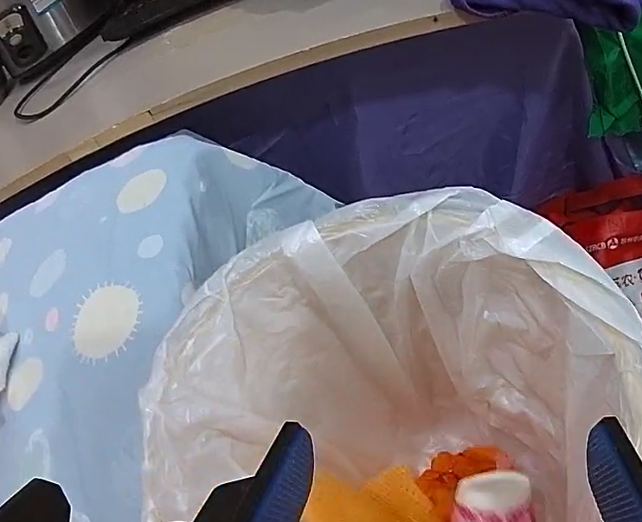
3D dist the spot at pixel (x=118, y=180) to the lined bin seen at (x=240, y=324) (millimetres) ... 261
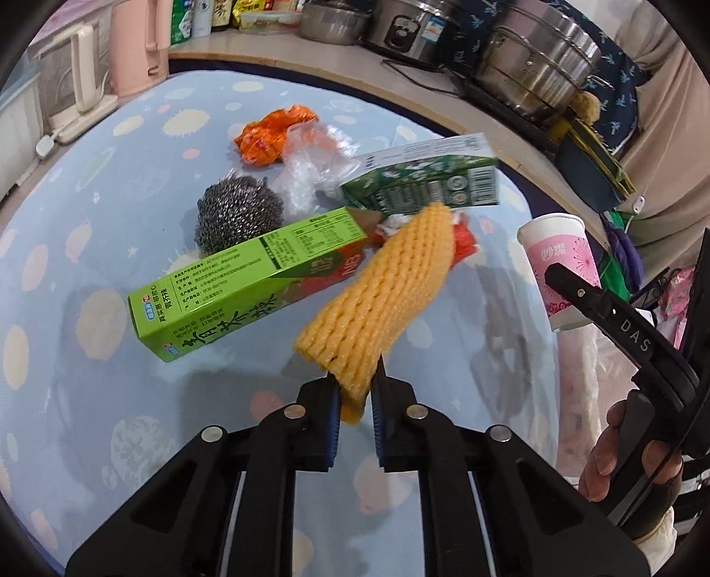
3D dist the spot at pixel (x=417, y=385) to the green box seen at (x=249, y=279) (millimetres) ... 127
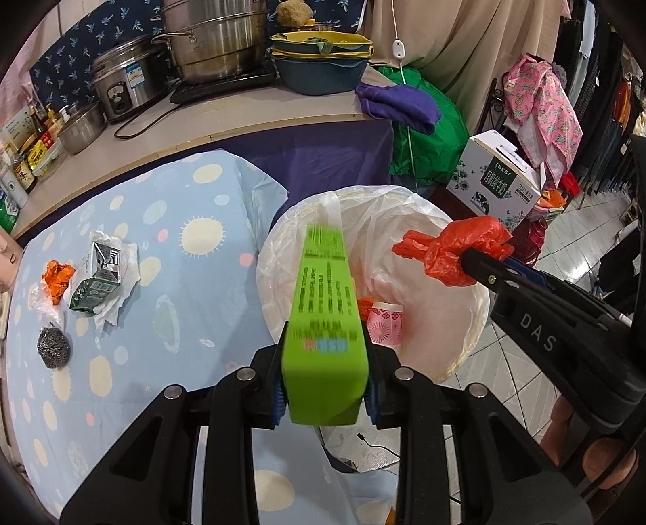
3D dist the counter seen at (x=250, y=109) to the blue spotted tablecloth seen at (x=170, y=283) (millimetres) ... 385
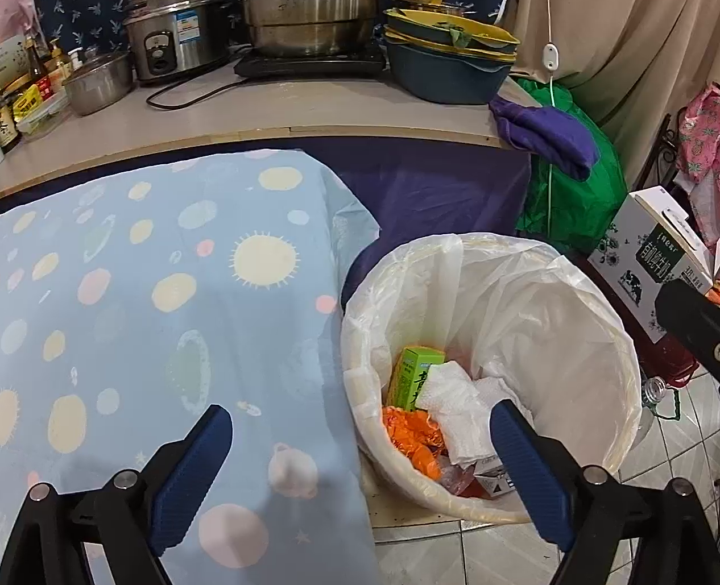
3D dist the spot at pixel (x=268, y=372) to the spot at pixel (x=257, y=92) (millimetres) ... 498
